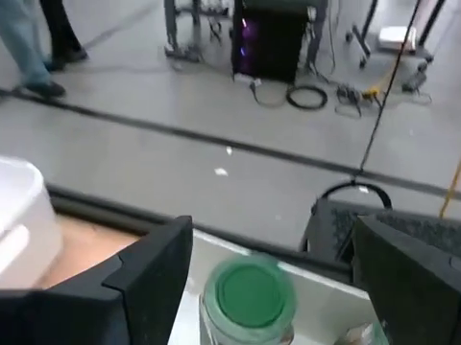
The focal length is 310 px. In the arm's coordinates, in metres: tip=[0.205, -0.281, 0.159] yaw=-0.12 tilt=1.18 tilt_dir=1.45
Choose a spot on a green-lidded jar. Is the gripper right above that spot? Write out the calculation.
Green-lidded jar: at (249, 293)
Going straight down, the gripper lands at: (263, 298)
Offset right in the picture ≈ -0.007 m
Offset up in the picture ≈ 0.002 m
Picture right, in the arm's axes = (cos(yaw), sin(yaw)) = (cos(-0.12), sin(-0.12)) = (0.993, -0.120)
Picture up, in the arm's axes = (-sin(yaw), cos(yaw)) = (0.120, 0.993)
Move = offset right × picture right + offset up × picture up = -0.007 × (0.993, -0.120) + 0.002 × (0.120, 0.993) = (-0.007, 0.003) m
Target = tip + move = (0.205, -0.281) + (-0.007, 0.003) = (0.198, -0.278) m
Distance to move = √((-0.007)² + 0.003²) = 0.008 m
Lined up (within 0.02 m)? 0.008 < 0.02, so yes
